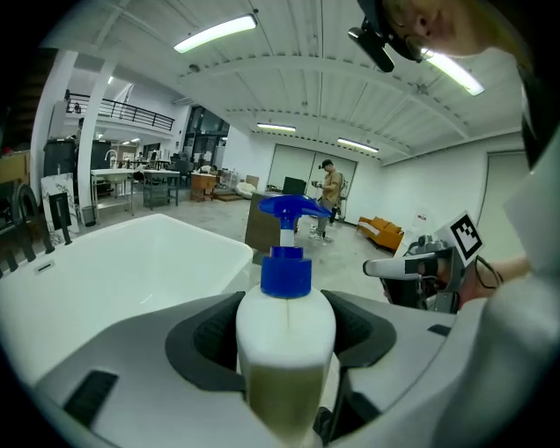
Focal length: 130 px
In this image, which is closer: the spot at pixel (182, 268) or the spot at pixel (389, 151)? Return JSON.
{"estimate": "spot at pixel (182, 268)"}
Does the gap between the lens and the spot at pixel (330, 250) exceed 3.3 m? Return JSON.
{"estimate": false}
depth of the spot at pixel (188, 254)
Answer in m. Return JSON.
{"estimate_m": 0.56}
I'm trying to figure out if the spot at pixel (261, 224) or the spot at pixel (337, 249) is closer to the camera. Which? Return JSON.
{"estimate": "spot at pixel (261, 224)"}
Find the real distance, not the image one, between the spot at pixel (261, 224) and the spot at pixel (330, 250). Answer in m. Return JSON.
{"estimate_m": 1.60}
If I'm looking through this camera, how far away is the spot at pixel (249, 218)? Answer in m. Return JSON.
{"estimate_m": 1.29}
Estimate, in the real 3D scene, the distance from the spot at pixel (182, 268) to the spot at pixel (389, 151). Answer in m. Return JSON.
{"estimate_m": 5.53}
